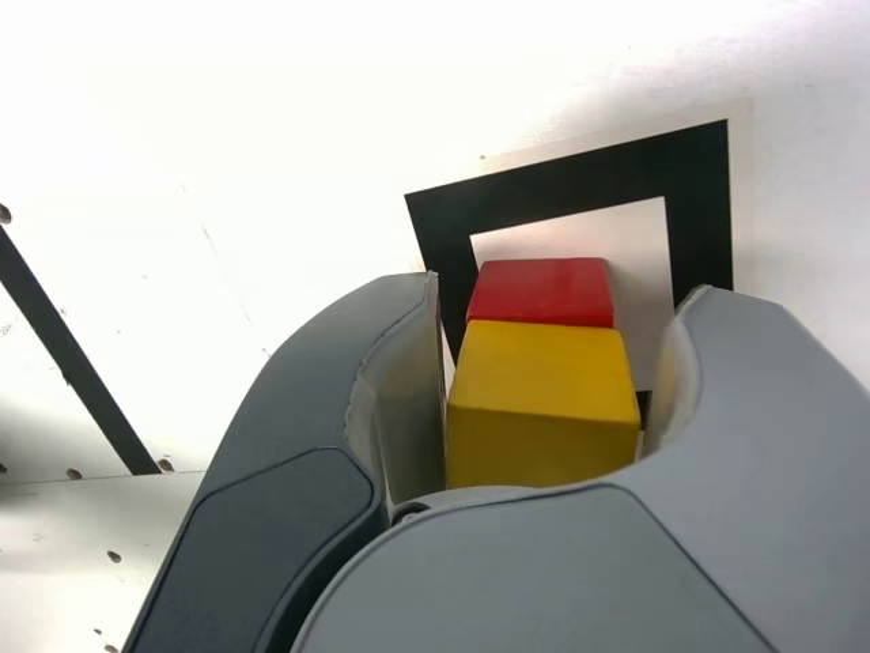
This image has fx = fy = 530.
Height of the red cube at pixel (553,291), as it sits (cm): 4
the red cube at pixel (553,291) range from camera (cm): 15
